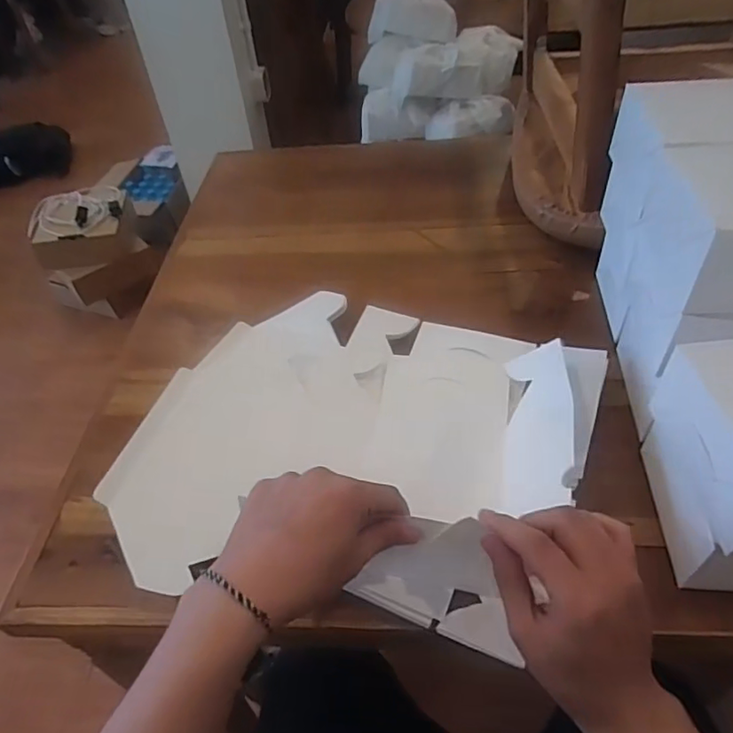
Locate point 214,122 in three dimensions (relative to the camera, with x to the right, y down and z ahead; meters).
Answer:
(-0.429, -0.690, 1.586)

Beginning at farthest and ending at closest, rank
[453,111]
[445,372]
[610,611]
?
[453,111] > [445,372] > [610,611]

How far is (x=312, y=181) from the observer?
0.87m

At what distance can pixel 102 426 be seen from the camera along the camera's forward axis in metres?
0.56

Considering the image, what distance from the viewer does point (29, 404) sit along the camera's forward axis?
1470 millimetres

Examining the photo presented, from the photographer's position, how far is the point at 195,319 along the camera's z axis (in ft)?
2.28

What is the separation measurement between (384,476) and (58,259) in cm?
151.3

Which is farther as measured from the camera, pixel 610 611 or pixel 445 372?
pixel 445 372

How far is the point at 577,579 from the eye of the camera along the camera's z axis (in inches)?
12.42

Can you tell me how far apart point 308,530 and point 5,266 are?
177.0 centimetres

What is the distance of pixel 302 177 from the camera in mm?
871

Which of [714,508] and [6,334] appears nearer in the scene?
[714,508]

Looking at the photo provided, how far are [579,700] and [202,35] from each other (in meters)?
1.65

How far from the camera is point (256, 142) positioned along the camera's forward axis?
66.69 inches

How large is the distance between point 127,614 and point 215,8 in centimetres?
149.1

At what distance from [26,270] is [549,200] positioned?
163.4 cm

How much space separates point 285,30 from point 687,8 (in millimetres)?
1345

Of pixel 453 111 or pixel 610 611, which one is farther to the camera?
pixel 453 111

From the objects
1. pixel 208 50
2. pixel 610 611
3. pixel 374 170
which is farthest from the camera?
pixel 208 50

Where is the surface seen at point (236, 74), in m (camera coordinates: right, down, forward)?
(-0.356, -0.801, 1.540)

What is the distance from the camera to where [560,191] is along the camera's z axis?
702 millimetres

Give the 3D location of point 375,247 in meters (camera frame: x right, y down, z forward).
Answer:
(0.012, -0.158, 0.742)

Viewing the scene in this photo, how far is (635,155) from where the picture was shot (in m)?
0.50
